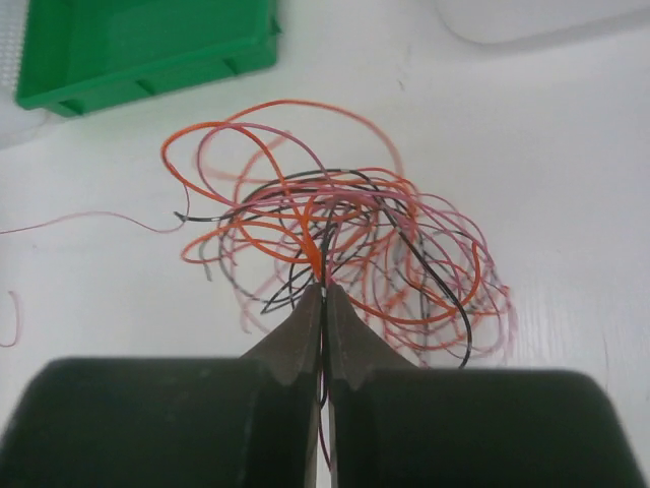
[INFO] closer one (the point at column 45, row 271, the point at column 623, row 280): point at column 623, row 280
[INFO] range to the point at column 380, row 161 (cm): 41.1
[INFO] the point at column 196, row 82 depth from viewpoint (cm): 49.7
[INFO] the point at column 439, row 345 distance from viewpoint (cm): 36.0
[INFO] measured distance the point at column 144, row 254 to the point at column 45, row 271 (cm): 16.8
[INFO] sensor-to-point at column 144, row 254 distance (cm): 48.6
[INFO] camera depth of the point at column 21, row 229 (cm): 56.4
